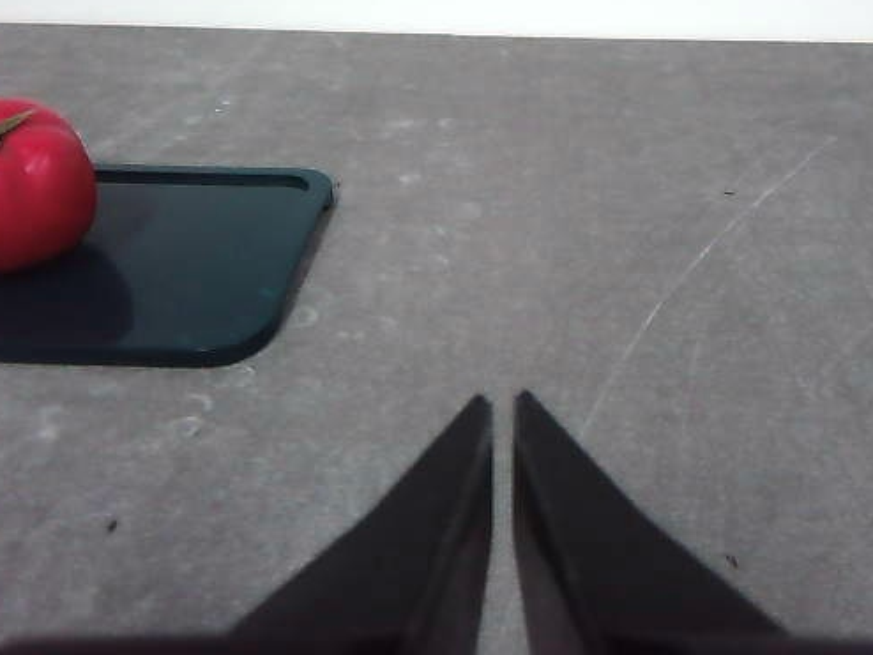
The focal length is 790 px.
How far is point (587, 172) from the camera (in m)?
0.477
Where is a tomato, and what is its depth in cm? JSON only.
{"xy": [7, 177], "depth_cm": 33.5}
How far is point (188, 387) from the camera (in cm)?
30.9
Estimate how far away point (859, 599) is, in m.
0.236
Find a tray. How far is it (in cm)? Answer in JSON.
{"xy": [188, 267], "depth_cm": 37.3}
